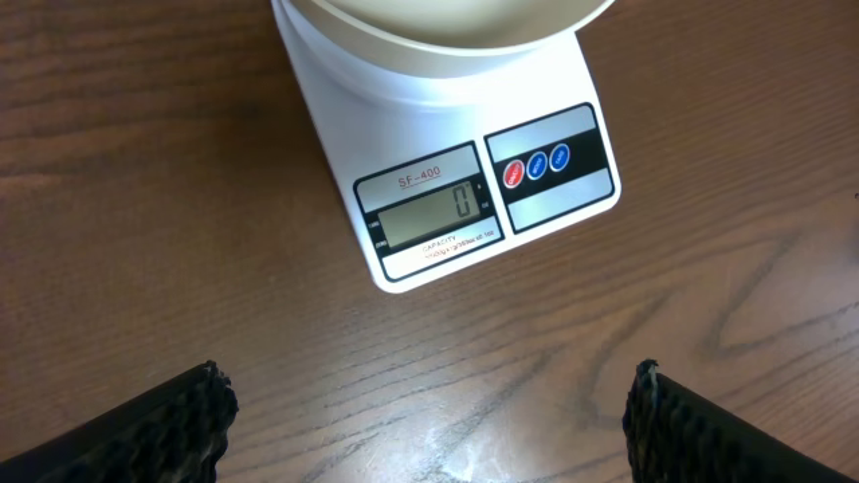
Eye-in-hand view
the display major axis length (cm): 5.0
the display aperture needed (cm): 1.9
Euclidean distance the white scale @ (473, 156) to the display @ (446, 208) (cm): 3.1
